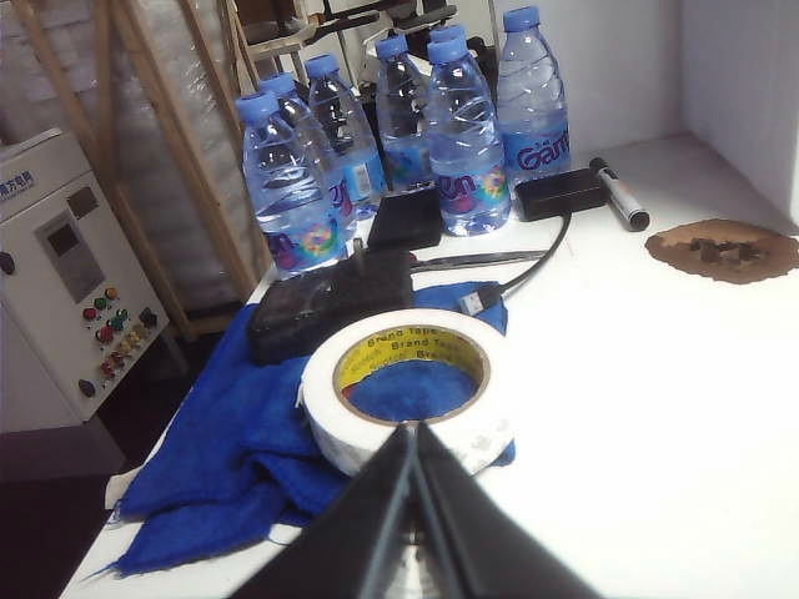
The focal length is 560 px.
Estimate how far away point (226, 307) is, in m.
1.848
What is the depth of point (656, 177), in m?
0.540
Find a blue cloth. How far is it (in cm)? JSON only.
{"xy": [237, 468], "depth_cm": 31.8}
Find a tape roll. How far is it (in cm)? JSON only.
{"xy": [476, 431], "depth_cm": 27.4}
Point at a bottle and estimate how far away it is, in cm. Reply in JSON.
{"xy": [465, 142], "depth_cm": 48.4}
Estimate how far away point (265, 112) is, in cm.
46.2
